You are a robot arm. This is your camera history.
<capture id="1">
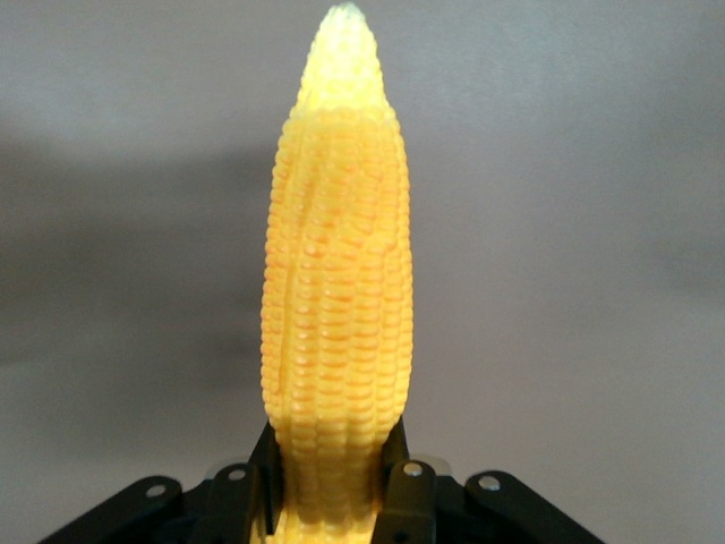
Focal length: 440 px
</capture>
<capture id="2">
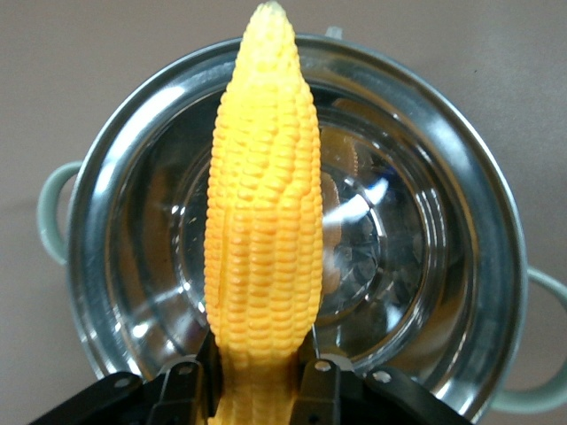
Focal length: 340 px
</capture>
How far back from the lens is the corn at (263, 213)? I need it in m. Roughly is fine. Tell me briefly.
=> About 0.11 m.
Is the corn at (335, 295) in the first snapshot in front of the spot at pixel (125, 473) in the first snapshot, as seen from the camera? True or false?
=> true
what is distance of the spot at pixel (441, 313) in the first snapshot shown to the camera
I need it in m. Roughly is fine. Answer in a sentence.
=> It's roughly 0.36 m from the lens.
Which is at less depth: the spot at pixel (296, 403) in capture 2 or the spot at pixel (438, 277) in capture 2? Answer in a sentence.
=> The spot at pixel (296, 403) in capture 2 is nearer the lens.
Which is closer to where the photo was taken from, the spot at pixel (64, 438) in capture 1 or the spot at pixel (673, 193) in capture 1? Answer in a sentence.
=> It's the spot at pixel (673, 193) in capture 1.
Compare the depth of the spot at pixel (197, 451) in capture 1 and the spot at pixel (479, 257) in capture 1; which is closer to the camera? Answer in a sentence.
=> The spot at pixel (479, 257) in capture 1 sits closer.
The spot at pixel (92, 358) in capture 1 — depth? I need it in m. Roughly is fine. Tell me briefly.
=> Estimated at 0.39 m.
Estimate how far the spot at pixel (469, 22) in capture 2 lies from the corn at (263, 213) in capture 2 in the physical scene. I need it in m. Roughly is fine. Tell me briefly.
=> Just about 0.26 m.
